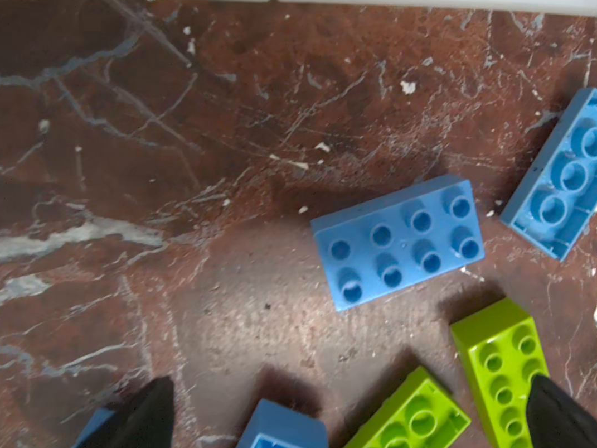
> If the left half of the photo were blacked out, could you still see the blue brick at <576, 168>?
yes
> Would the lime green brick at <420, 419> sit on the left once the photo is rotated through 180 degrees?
yes
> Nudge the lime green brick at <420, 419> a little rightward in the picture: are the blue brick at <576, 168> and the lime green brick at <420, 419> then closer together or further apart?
closer together
